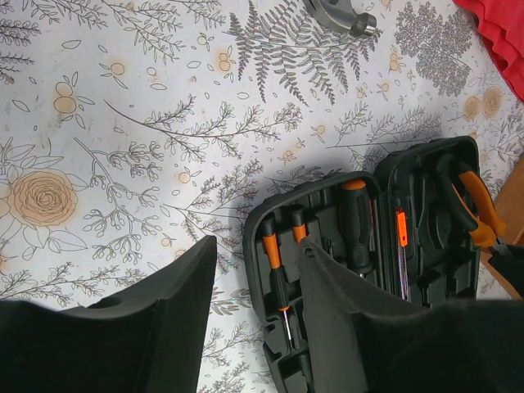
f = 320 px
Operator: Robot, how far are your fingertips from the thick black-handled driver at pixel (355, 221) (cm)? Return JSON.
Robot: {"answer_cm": 17}
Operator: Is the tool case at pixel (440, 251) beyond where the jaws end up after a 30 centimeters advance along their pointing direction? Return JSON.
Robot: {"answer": false}
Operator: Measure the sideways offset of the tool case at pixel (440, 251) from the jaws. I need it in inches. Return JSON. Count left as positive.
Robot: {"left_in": -9}
